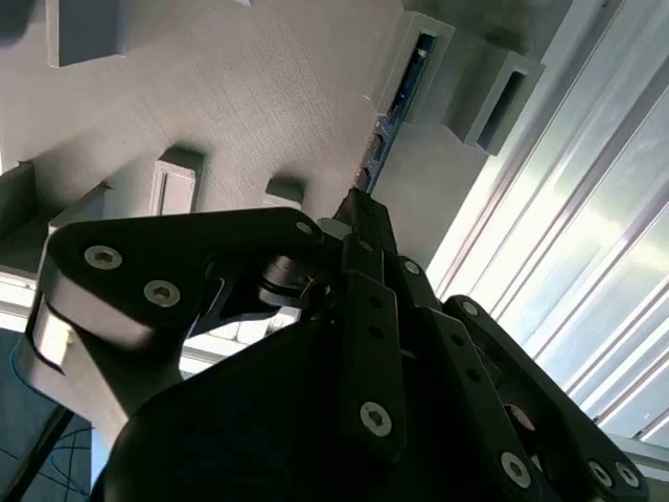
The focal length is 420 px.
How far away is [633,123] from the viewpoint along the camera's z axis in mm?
180

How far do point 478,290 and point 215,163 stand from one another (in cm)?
15.2

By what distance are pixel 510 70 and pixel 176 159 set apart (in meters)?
0.135

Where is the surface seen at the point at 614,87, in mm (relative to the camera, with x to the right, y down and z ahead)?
(118, -68, 173)

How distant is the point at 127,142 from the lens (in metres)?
0.179

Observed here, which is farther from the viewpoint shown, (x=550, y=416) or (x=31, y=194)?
(x=31, y=194)

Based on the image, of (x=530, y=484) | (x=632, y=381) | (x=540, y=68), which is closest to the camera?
(x=530, y=484)

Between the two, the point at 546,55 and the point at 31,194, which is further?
the point at 31,194

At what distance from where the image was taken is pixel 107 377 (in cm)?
6.9

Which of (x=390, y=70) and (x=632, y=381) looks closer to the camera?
(x=390, y=70)

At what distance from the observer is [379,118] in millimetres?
170

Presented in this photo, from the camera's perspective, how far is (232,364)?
73mm

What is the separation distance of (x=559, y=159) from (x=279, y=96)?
129 millimetres

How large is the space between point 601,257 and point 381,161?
142 mm

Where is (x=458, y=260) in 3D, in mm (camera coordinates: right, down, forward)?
(66, 7, 217)

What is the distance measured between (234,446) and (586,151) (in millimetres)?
196

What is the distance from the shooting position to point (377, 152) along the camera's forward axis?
0.529 feet

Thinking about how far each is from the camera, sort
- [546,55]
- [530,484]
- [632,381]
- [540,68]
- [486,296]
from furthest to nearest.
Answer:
[632,381]
[486,296]
[546,55]
[540,68]
[530,484]

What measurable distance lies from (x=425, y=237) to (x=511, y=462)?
14.3 centimetres

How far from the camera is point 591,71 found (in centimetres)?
16.9

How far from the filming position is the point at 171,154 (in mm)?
179

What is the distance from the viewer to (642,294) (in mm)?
228

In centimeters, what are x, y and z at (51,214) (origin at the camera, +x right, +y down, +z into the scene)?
(-13.6, -1.6, 19.8)
